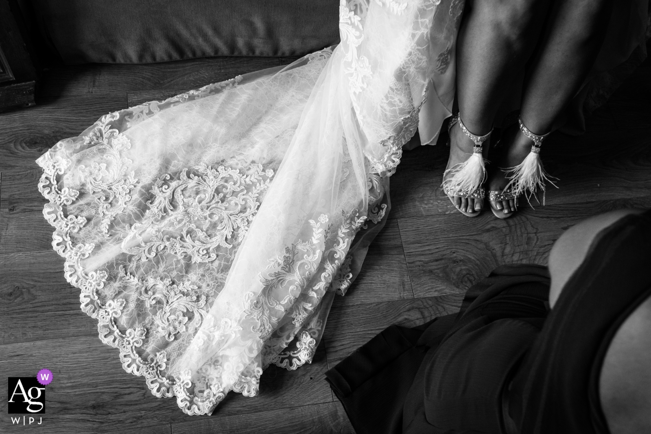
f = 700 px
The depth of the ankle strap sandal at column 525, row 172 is 4.4 feet.
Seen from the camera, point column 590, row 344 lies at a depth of 2.3 feet.
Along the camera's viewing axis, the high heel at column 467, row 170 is 4.4 feet out.
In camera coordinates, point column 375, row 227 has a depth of 4.4 feet.
